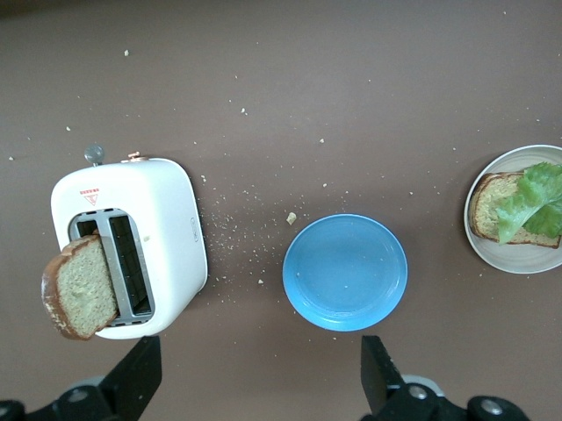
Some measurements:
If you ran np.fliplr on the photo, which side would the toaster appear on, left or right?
Right
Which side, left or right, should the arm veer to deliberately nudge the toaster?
Left
